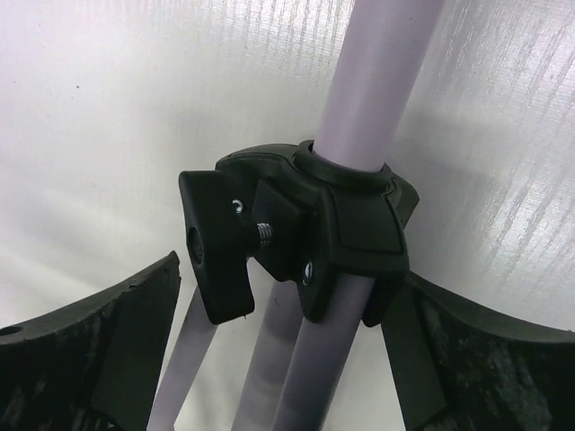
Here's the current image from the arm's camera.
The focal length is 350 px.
Q: How far does the camera sit from the black collar at column 346, row 225? Answer in a sentence.
A: Its depth is about 0.083 meters.
Q: Estimate the true distance between the surface at column 90, row 268 and the black collar at column 346, row 225. Answer in a sentence.
A: My estimate is 0.209 meters.
Q: How far away does the surface at column 199, row 99 sit from the point where this was shot? Tell me briefly.
A: 0.150 meters or so.
Q: please estimate depth for the surface at column 14, row 144
Tell me briefly.
A: Somewhere near 0.205 meters.
Q: The surface at column 51, row 388 is how far from the camera? Answer in a sentence.
A: It's roughly 0.069 meters from the lens.
Q: When you look at this picture and think about how far things are from the camera, which would you say is nearer, the surface at column 228, row 55 or the surface at column 90, row 268? Tell me briefly.
A: The surface at column 228, row 55.
Q: How far is the surface at column 51, row 388 away from the surface at column 228, row 55? Tell me briefly.
A: About 0.121 meters, straight-line.
